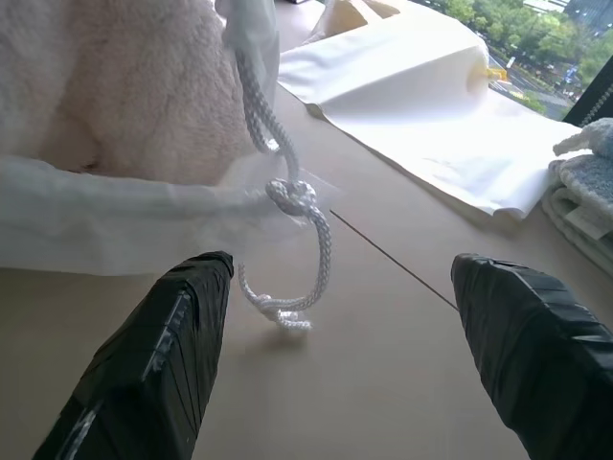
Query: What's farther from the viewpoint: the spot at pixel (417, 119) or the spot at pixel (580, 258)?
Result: spot at pixel (417, 119)
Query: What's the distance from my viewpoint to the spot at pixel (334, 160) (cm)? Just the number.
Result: 30
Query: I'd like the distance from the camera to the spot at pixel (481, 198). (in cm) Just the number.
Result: 29
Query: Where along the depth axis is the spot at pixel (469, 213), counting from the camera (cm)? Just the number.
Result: 28
